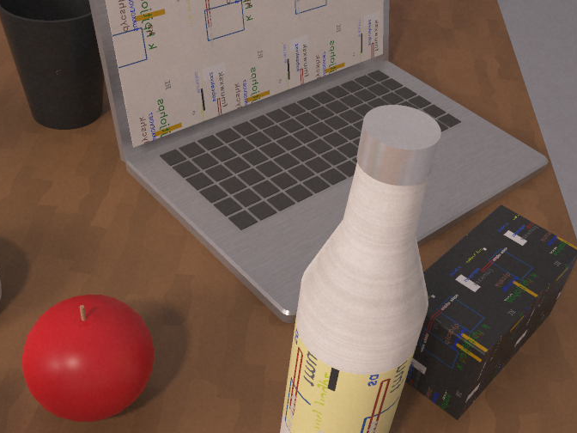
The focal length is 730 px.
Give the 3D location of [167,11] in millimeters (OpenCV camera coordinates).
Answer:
(-95, -161, 571)

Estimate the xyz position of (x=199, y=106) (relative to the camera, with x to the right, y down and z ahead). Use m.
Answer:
(-0.076, -0.094, 0.626)

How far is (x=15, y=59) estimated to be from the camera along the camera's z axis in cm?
60.5

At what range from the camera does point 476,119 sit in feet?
2.269

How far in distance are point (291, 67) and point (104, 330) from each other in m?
0.360

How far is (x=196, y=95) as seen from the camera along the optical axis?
620 mm

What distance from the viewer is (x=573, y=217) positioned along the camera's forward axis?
5.947 ft

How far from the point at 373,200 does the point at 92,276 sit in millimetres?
293

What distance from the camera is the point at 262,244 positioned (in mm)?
538

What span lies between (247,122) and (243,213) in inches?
4.88

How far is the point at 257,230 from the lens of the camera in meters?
0.548

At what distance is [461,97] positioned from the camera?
743mm

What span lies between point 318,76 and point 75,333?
39.7cm

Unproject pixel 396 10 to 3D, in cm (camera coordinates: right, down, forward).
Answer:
(13.2, -25.1, 88.3)

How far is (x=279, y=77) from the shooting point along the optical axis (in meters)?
0.673

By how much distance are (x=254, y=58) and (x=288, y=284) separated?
234mm

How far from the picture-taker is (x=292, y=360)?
1.192 feet
